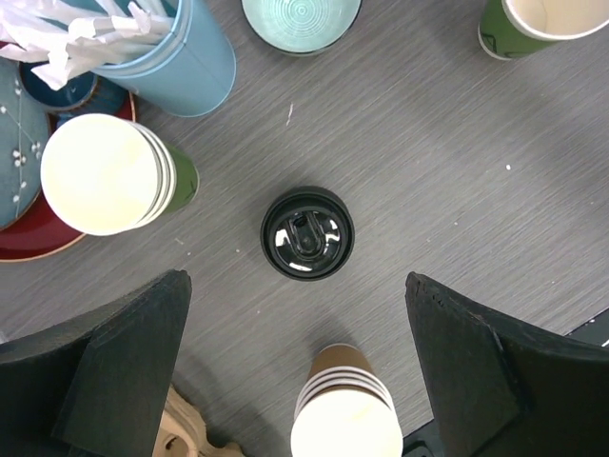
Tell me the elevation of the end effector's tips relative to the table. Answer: 10.4in.
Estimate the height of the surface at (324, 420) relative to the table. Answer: 5.2in.
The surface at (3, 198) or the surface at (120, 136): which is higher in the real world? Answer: The surface at (120, 136).
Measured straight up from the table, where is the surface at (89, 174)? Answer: 5.4in.
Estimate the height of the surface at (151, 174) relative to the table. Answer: 5.5in.
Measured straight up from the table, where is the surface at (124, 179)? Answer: 5.4in.
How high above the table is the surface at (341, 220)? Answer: 2.9in.
